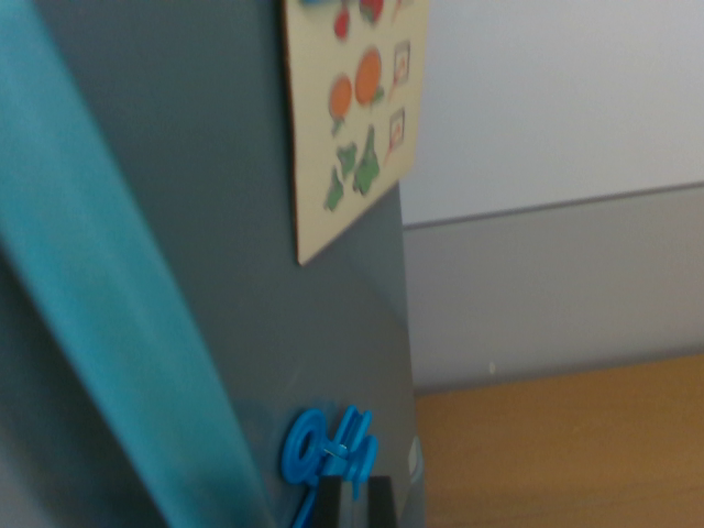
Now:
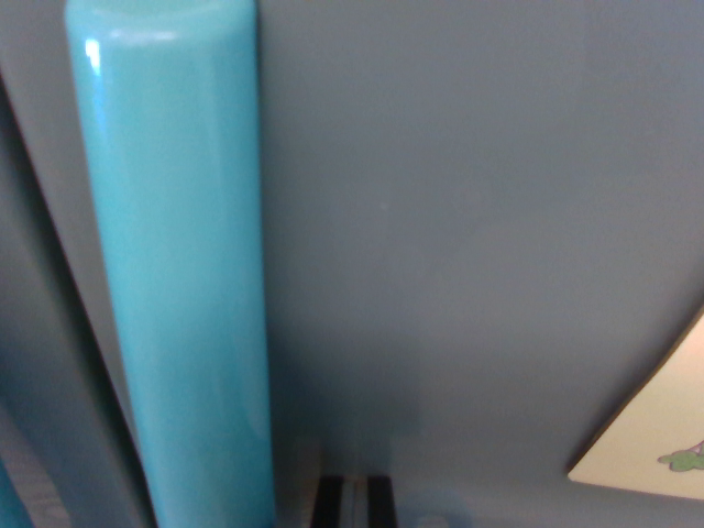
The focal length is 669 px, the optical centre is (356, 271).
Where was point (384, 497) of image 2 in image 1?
on the gripper
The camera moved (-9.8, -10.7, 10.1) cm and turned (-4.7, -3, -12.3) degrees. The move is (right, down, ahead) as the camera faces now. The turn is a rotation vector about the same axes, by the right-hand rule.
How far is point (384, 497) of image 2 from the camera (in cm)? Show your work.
Same point in image 1: it moves with the camera, so can't triangulate
Depth by eye ≈ 13.3 cm
